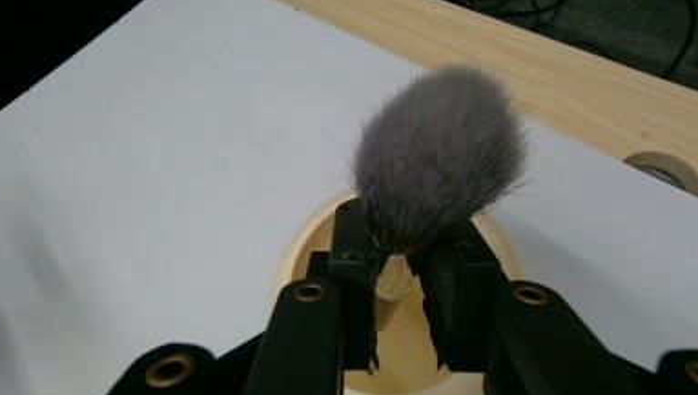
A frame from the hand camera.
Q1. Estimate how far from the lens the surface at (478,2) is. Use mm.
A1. 1279 millimetres.

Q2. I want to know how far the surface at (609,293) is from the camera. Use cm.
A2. 21.6 centimetres.

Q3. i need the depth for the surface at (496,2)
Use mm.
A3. 1270 millimetres.

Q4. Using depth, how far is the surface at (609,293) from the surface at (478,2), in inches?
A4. 51.0 inches.

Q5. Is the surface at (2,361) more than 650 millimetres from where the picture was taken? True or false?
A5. False.

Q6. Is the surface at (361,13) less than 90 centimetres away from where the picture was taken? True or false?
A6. True.

